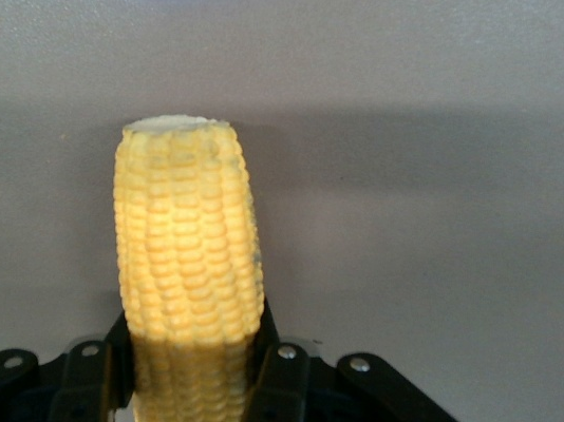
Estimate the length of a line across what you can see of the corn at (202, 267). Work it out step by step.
Actual size ~ 4.3 cm
Edge pixels: (120, 275), (260, 263)
Apparent size = sqrt((260 - 120)**2 + (275 - 263)**2) = 141 px
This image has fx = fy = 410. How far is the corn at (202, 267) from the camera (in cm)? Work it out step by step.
Depth = focal length * actual size / apparent size = 410 * 4.3 / 141 = 12.5 cm
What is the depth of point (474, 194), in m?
0.15
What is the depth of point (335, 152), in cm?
14.5
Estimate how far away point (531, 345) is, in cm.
16.5
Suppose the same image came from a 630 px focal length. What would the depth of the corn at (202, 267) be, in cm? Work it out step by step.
Depth = focal length * actual size / apparent size = 630 * 4.3 / 141 = 19.2 cm
